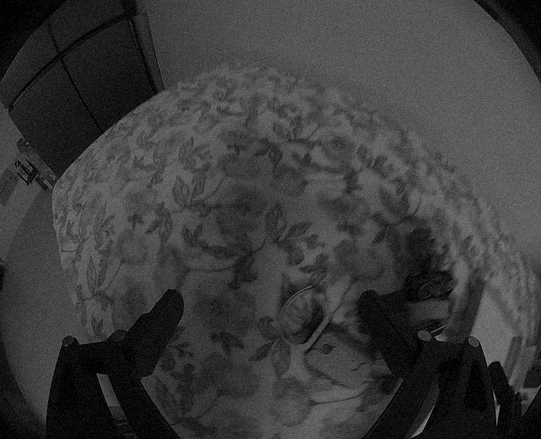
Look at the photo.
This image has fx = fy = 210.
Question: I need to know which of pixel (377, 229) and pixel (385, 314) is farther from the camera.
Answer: pixel (377, 229)

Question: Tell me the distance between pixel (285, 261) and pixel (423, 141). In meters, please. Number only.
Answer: 0.398

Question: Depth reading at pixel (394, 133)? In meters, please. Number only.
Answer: 0.332

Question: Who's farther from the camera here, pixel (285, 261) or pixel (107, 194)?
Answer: pixel (107, 194)

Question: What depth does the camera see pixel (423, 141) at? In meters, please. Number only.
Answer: 0.325

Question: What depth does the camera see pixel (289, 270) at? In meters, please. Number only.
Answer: 0.230

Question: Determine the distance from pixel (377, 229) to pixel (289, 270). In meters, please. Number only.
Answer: 0.130

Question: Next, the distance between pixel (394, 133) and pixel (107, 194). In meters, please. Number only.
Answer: 0.566

